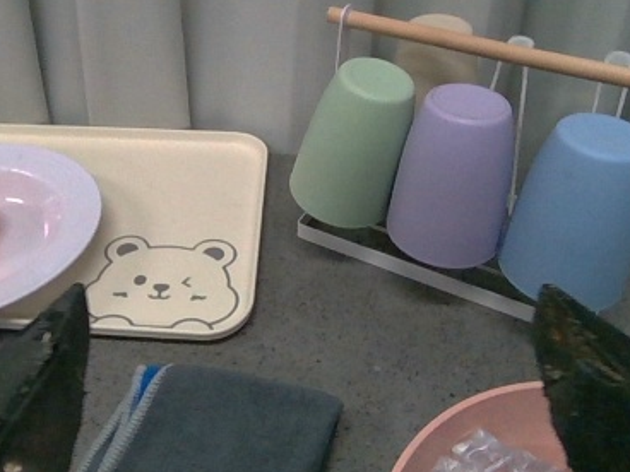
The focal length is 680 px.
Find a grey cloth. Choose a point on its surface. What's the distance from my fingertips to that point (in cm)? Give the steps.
Where the fingertips would meet: at (295, 301), depth ≈ 10.0 cm
Grey cloth: at (209, 457), depth ≈ 37.3 cm
Forward = object depth - fingertip depth = 37.3 - 10.0 = 27.3 cm
Right of the fingertips ≈ -2.6 cm
Down from the fingertips ≈ 14.7 cm
Straight-line distance = sqrt(forward^2 + right^2 + down^2) = sqrt(27.3^2 + (-2.6)^2 + 14.7^2) = 31.1 cm
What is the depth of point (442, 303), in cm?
50.1
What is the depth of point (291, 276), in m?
0.53
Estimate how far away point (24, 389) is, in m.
0.08
